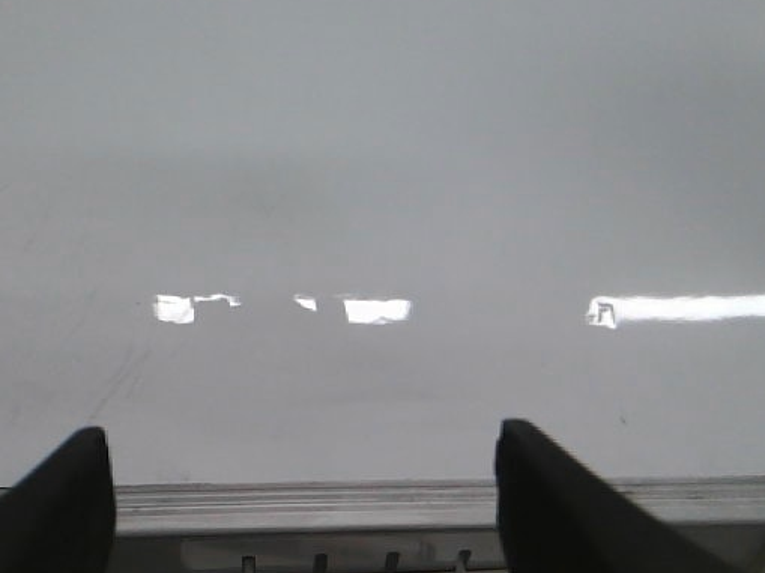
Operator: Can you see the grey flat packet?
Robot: nope
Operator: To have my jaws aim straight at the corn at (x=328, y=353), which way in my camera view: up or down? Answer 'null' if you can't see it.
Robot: null
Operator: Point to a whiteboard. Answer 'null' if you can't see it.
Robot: (x=301, y=110)
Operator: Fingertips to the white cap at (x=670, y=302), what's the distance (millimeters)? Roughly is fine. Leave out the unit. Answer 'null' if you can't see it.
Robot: null
